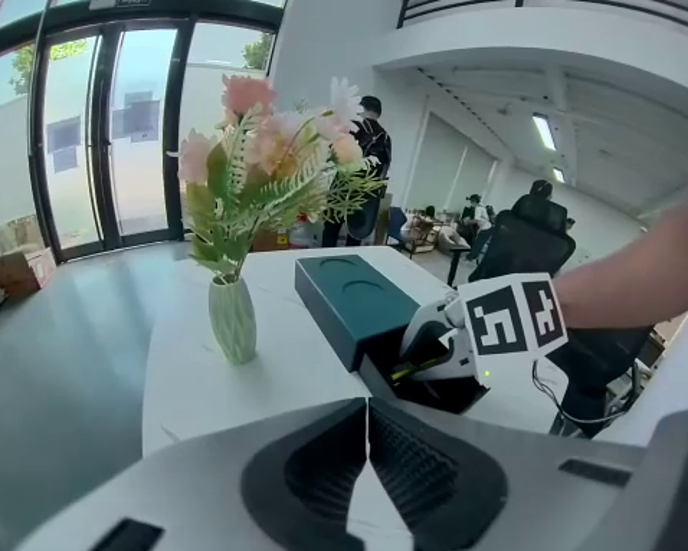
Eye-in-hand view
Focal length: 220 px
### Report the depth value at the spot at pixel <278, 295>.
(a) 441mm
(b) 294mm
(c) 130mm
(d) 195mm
a

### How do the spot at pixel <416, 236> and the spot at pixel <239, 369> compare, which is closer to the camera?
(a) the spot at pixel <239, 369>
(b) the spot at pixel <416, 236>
a

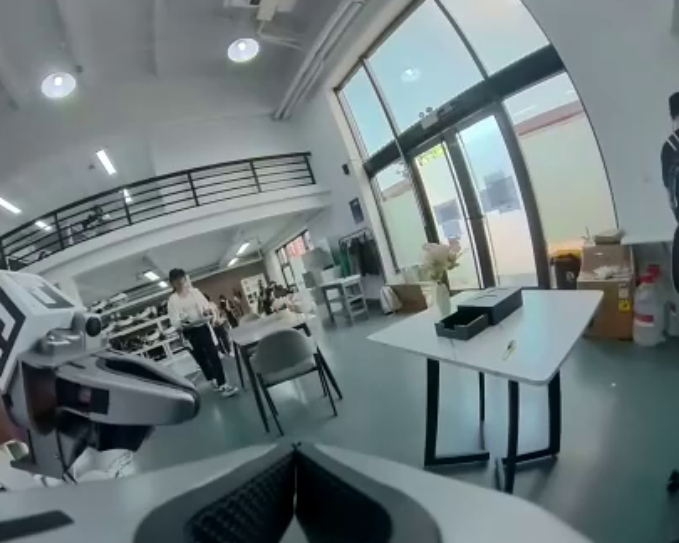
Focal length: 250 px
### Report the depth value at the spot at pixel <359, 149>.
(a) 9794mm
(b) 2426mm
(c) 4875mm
c

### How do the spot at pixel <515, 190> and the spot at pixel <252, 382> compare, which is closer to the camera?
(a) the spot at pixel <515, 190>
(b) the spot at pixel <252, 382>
b

